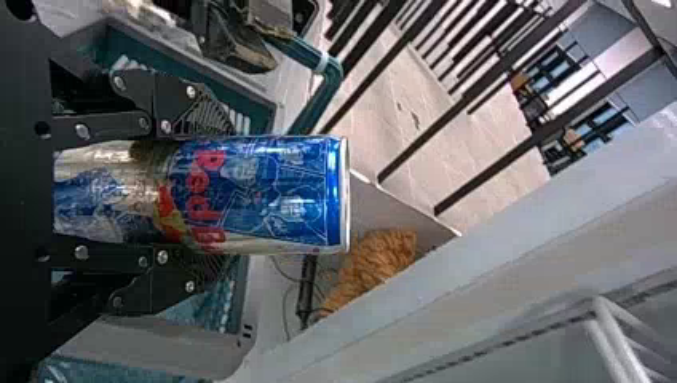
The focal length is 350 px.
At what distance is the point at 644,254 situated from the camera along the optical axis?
0.20 metres

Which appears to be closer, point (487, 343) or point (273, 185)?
point (273, 185)

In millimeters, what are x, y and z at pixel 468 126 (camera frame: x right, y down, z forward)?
(856, -434, 2378)

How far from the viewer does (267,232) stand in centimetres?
13.9

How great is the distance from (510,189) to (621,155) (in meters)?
2.13

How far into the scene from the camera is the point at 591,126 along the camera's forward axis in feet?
14.19

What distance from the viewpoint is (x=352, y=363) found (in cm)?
31.7

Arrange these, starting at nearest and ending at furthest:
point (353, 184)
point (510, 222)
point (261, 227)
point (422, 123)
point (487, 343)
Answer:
point (261, 227) < point (510, 222) < point (487, 343) < point (353, 184) < point (422, 123)

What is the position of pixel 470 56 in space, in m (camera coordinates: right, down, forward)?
(1.140, -1.206, 3.117)

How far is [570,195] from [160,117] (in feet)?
0.70

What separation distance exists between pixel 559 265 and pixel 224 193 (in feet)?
0.64

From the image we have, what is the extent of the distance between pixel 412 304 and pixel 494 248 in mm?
74

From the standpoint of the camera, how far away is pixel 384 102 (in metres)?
1.68

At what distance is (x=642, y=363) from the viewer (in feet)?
0.69

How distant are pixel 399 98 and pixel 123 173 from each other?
1.84 metres

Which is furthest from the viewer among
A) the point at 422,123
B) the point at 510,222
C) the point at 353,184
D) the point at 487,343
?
the point at 422,123

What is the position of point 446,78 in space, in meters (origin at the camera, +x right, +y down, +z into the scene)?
(0.861, -0.935, 2.910)

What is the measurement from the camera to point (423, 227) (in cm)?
132.2

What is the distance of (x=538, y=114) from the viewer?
4478mm

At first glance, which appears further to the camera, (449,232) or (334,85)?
(449,232)

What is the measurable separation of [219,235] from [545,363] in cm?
31.6

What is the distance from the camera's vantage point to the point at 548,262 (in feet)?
0.67

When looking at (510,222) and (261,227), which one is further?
(510,222)
